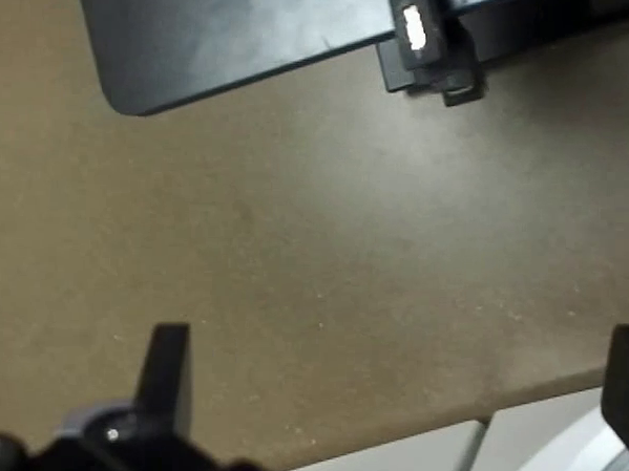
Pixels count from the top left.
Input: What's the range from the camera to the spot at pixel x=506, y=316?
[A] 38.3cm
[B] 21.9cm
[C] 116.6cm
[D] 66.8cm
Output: [C]
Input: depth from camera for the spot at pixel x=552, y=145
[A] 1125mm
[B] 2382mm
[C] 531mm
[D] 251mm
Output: [A]
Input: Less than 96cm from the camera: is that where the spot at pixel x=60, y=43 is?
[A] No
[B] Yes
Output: [A]
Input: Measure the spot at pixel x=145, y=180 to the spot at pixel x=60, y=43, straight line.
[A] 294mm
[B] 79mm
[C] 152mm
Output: [A]
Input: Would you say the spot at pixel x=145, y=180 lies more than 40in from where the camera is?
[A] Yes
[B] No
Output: [A]
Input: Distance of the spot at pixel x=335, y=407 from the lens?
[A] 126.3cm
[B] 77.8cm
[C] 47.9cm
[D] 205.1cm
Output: [A]
